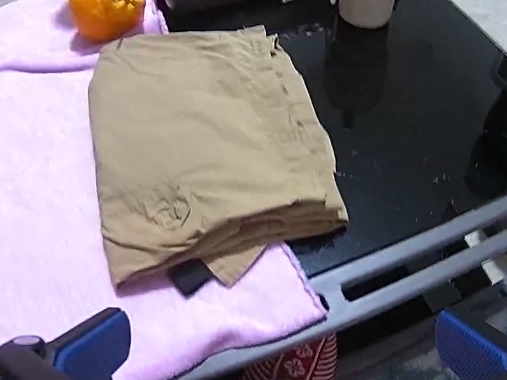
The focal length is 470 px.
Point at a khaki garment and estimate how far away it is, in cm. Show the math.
Location: (214, 153)
Opposite edges: (96, 169), (331, 145)
Size in the image = √((331 − 96)² + (169 − 145)²) = 236 px
Physical size ≈ 20.6 cm
Depth = focal length × physical size / size in the image = 470 × 20.6 / 236 = 41.0 cm
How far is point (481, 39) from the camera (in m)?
0.565
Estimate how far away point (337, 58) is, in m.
0.530
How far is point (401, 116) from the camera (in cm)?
47.9
